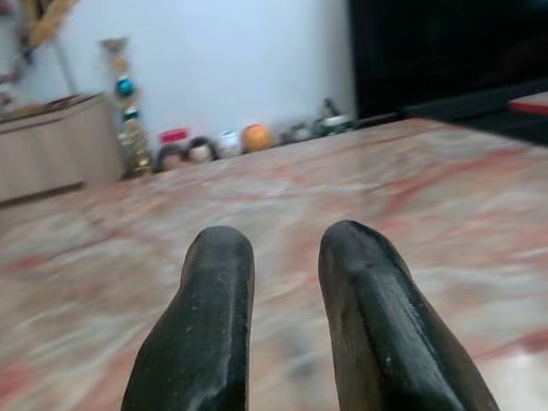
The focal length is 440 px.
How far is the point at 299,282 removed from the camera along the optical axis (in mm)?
404

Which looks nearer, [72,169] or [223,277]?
[223,277]

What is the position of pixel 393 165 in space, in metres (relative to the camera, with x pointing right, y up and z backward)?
(0.189, 0.063, -0.701)

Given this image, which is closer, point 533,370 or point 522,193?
point 533,370

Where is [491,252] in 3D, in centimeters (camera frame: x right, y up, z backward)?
(19.8, -4.3, -40.1)

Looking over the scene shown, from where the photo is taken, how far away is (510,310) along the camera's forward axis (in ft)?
1.043

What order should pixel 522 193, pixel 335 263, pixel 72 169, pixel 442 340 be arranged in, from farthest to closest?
pixel 72 169
pixel 522 193
pixel 335 263
pixel 442 340

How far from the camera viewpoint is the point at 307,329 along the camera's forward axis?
0.334 metres

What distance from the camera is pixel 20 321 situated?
430 mm

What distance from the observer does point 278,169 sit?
0.795m

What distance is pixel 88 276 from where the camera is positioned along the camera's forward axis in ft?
1.650

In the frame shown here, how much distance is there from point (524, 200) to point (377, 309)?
0.503 meters

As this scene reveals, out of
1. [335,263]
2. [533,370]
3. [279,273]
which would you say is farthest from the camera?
[279,273]

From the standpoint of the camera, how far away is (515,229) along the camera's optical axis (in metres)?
0.434

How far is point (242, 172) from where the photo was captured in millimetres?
822

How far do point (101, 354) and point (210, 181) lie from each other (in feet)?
1.585

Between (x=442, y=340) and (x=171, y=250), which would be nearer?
(x=442, y=340)

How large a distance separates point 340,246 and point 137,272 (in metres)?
0.435

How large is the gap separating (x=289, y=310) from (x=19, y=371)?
0.233 metres

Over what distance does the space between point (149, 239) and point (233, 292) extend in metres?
0.532

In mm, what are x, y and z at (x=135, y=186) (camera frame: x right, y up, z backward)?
(-271, 36, -841)

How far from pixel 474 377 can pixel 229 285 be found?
0.130 feet

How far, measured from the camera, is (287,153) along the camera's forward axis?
0.894 metres
